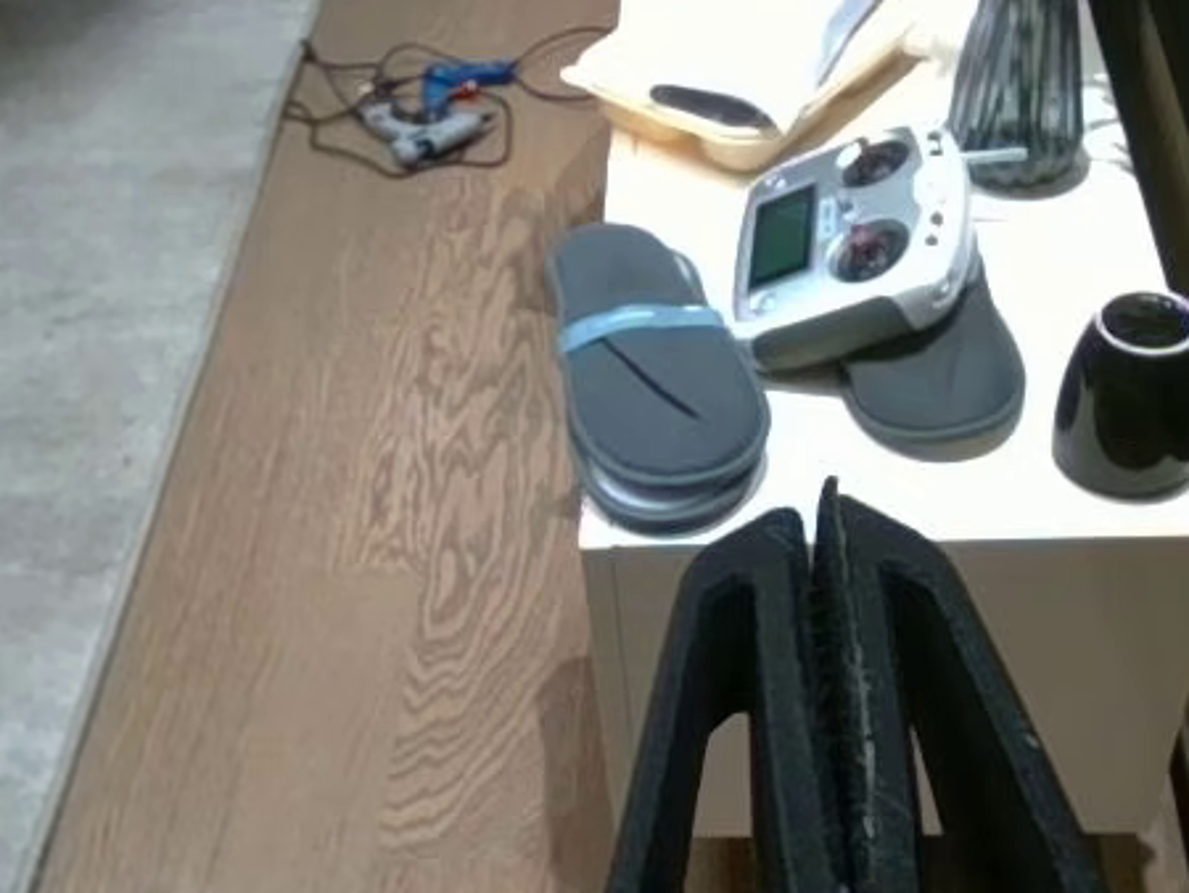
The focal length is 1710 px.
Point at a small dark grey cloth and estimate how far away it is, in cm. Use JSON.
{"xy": [936, 384], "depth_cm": 102.7}
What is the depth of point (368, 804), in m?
1.366
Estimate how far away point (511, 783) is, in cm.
137.3
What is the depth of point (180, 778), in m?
1.391
